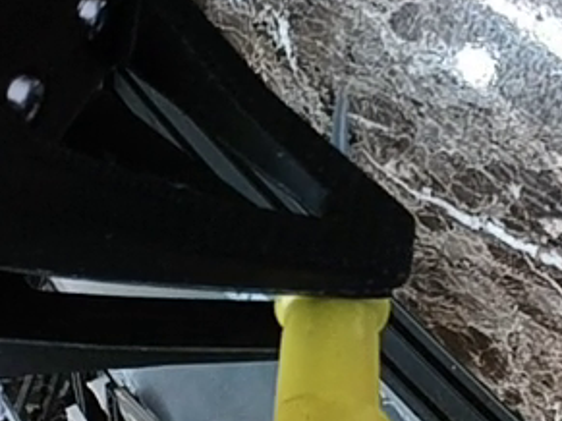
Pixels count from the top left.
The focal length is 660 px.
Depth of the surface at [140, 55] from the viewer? Roughly 11.0 centimetres.
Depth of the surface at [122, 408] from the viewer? Roughly 79.3 centimetres.
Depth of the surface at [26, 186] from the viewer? Roughly 7.7 centimetres.
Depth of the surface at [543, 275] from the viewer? Roughly 24.2 centimetres.
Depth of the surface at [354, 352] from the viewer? Roughly 9.6 centimetres.
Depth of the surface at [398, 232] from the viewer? Roughly 10.4 centimetres.
